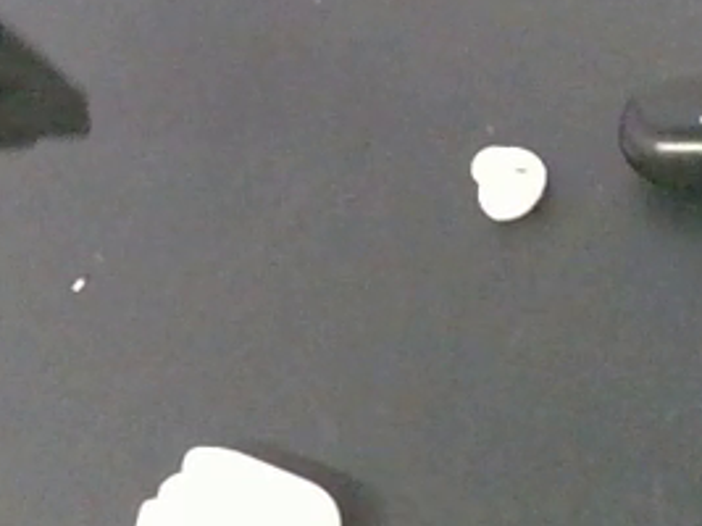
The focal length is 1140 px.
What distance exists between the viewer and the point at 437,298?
378 mm

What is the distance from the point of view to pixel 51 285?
485 mm

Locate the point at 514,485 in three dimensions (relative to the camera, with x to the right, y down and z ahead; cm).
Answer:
(4.7, 6.4, 32.6)

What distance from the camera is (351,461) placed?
1.172ft

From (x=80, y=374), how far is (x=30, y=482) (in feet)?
0.154

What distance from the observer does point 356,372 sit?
1.237 feet

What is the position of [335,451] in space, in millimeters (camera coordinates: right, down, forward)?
(-5, 61, 363)

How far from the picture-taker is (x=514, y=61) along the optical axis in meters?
0.424

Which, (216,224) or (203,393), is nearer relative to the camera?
(203,393)

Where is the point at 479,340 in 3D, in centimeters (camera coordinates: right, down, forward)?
(4.1, 2.5, 36.1)

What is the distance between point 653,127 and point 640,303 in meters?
0.053

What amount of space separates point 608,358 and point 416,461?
65 millimetres

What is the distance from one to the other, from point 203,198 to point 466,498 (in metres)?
0.191

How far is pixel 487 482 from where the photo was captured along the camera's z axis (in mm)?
330

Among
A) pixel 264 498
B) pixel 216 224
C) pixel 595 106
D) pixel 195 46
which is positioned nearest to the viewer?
pixel 264 498

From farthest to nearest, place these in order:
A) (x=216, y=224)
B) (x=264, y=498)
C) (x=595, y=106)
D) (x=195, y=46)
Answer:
(x=195, y=46) → (x=216, y=224) → (x=595, y=106) → (x=264, y=498)

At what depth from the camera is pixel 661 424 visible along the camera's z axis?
31.5 centimetres

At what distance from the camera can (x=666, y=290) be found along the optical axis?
1.111 feet

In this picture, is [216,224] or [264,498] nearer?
[264,498]

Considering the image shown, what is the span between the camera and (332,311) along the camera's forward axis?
39.8 cm

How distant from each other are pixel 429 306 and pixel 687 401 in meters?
0.095

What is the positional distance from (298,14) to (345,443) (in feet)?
0.717
